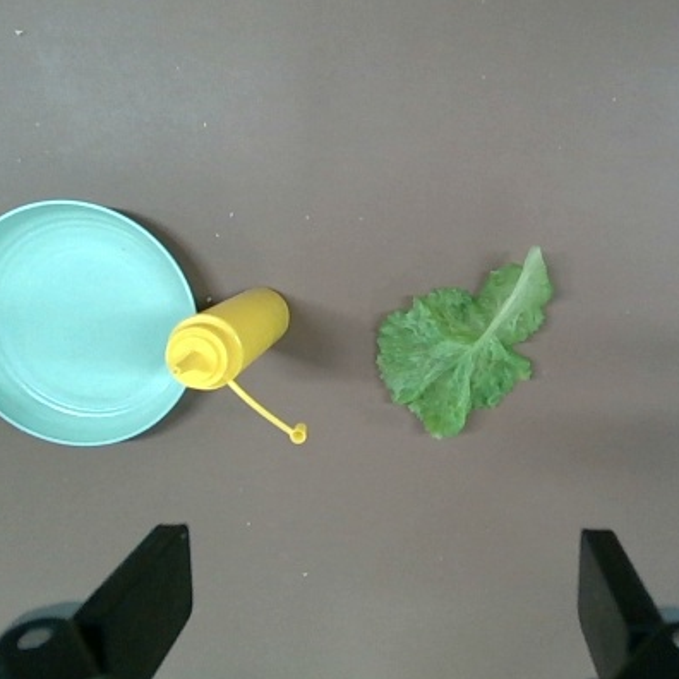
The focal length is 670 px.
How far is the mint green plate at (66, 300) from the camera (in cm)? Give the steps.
Physical span ≈ 19.6 cm
Edges: (51, 440), (86, 204)
Span in the image = √((86 - 51)² + (440 - 204)²) = 239 px
Distance = focal length · physical span / span in the image = 670 · 19.6 / 239 = 54.9 cm
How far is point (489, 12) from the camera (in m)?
0.502
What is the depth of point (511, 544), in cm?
57.9
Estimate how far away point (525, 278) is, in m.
0.509
